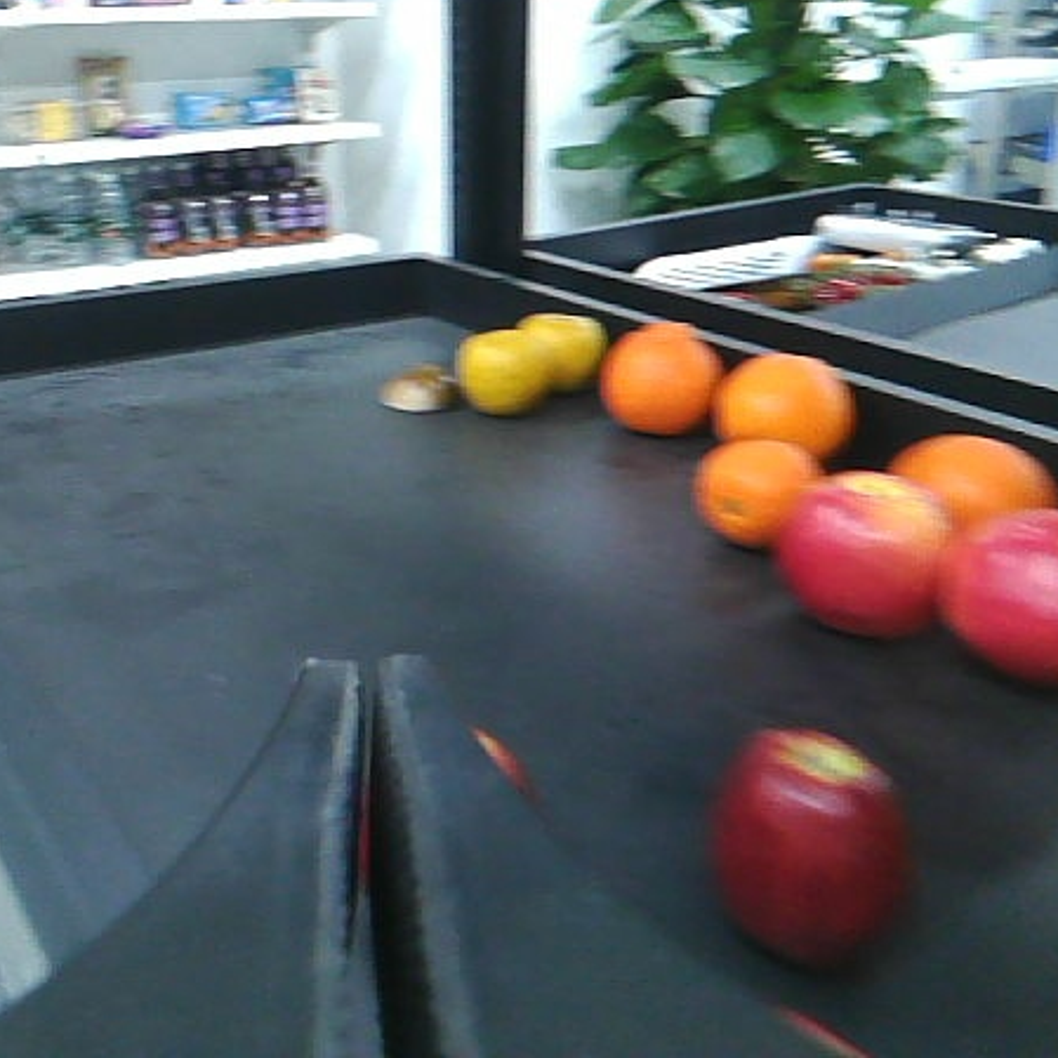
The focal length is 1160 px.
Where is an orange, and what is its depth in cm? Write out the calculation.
Position in the image: (660, 373)
Edge pixels: (656, 434), (665, 324)
Apparent size = sqrt((665 - 656)^2 + (434 - 324)^2) = 110 px
Real size ≈ 9.5 cm
Distance = focal length * real size / apparent size = 1160 * 9.5 / 110 = 100.2 cm
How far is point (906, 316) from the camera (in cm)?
128.2
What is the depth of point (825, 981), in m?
0.449
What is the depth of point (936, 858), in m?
0.513
